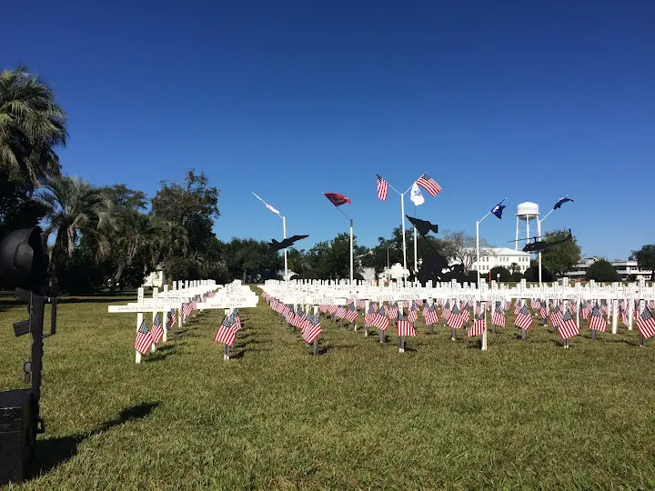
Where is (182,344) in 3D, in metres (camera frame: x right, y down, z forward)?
(-3.67, 2.49, 13.10)

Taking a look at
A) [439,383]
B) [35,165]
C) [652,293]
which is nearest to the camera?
[439,383]

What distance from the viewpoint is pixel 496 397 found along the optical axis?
719cm

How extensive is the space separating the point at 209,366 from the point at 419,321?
10885 mm

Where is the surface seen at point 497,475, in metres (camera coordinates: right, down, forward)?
(1.50, 2.04, 4.60)

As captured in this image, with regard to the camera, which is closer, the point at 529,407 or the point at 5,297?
the point at 529,407

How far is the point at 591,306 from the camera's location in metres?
16.0

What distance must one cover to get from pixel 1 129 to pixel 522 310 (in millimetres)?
23691

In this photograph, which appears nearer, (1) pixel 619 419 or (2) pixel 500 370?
(1) pixel 619 419

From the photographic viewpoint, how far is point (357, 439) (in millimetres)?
5488

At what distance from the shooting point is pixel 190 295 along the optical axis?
17031 mm

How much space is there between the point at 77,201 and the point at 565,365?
3163cm

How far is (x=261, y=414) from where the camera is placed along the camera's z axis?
646cm

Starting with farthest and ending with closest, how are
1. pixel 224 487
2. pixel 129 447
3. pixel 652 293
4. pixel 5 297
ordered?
pixel 5 297
pixel 652 293
pixel 129 447
pixel 224 487

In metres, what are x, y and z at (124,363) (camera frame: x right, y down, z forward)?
(-4.01, 2.33, 10.23)

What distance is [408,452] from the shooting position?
5105mm

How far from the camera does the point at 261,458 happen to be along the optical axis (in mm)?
4977

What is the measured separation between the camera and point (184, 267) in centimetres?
5425

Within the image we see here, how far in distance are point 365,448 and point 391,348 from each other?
6.80m

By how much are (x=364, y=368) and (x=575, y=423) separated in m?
4.10

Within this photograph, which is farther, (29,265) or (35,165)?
(35,165)

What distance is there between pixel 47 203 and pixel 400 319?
28555 mm

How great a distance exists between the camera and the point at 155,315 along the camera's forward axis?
1130 centimetres
